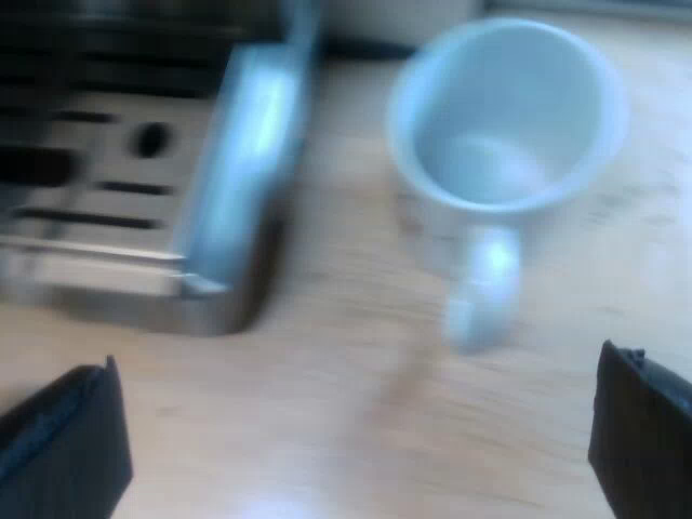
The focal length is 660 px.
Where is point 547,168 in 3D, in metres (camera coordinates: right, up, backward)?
(0.090, 0.049, -0.312)

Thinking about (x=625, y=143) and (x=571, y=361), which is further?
(x=625, y=143)

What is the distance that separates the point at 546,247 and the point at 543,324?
3.9 centimetres

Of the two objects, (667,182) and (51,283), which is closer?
(51,283)

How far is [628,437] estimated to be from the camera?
0.320 ft

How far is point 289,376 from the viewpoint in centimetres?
31.5

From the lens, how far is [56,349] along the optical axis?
1.091ft

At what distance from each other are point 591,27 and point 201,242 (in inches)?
9.46

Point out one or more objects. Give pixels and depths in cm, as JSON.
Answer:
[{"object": "white mug", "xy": [503, 130], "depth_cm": 31.3}, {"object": "drip tray", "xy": [119, 173], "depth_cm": 29.4}]

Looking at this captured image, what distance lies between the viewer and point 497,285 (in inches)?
9.40

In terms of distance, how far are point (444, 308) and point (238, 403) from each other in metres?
0.108

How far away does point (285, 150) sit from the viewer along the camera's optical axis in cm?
31.9

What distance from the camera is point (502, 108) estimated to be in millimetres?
296

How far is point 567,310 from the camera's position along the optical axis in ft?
1.024

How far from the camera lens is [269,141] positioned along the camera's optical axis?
11.67 inches

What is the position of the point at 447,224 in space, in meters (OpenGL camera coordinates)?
(0.034, 0.017, -0.245)

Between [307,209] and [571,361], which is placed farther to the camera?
[307,209]

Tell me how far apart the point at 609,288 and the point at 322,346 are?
139mm
